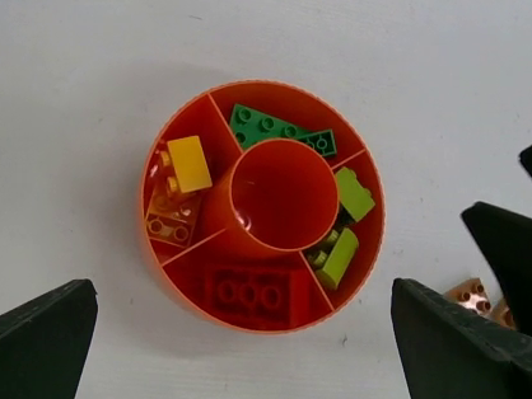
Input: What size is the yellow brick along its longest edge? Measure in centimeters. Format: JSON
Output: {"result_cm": 3.1}
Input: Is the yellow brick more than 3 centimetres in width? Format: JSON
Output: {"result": false}
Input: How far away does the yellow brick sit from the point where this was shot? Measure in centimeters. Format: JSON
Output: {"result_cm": 28.7}
